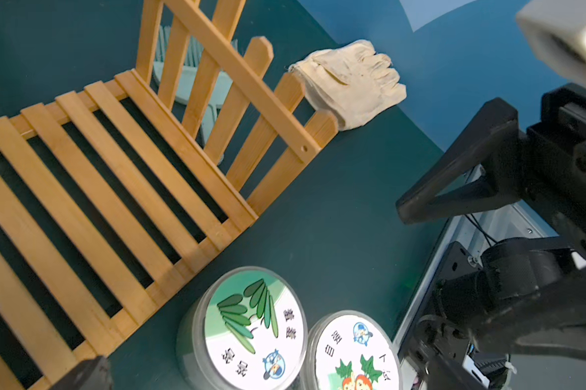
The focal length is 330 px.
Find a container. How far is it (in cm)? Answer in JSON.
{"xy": [242, 330], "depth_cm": 22.6}
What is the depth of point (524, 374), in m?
0.425
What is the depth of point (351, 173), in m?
0.459
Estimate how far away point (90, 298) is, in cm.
25.5
